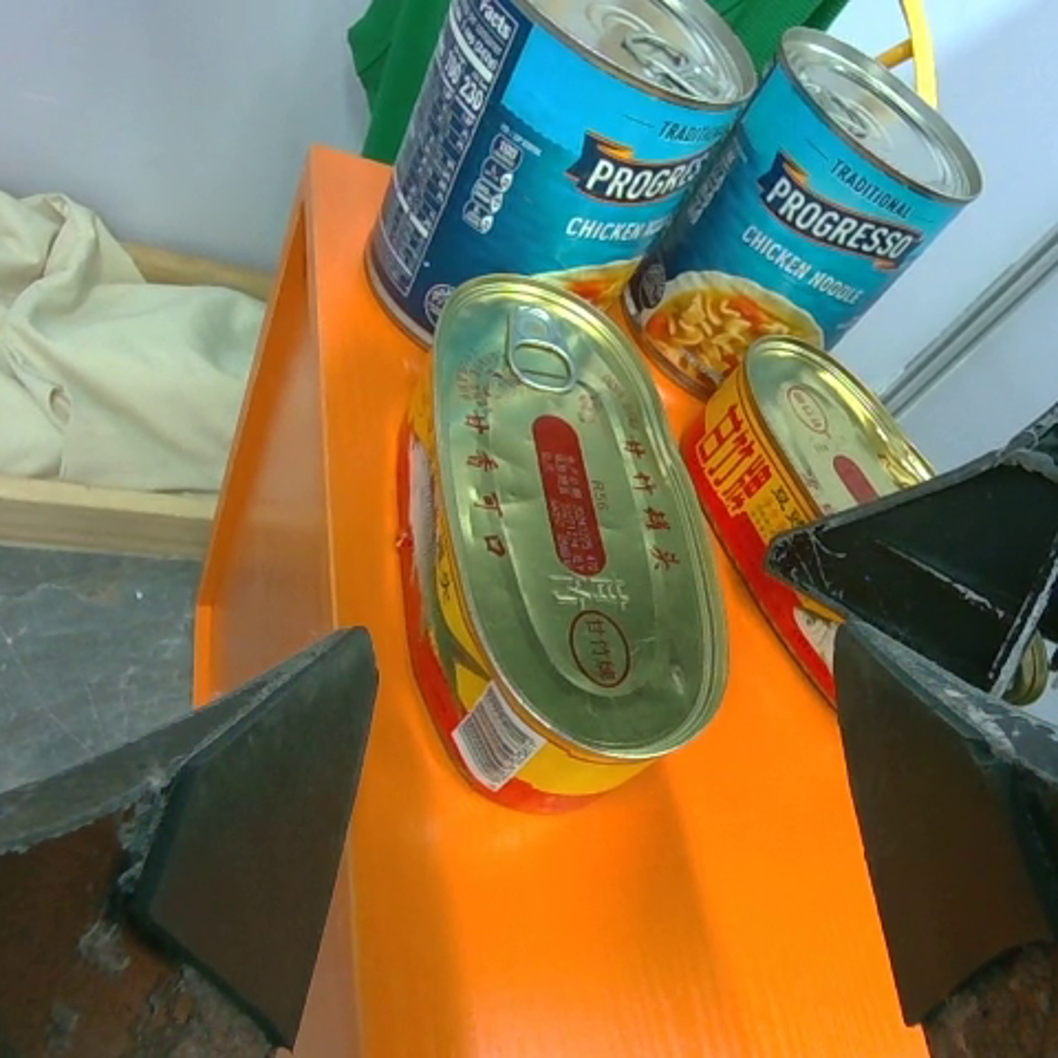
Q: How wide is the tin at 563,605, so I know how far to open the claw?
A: 7.8 cm.
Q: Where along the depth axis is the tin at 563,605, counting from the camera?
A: 19.6 cm.
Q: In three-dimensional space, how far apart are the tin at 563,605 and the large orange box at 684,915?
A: 8.5 cm.
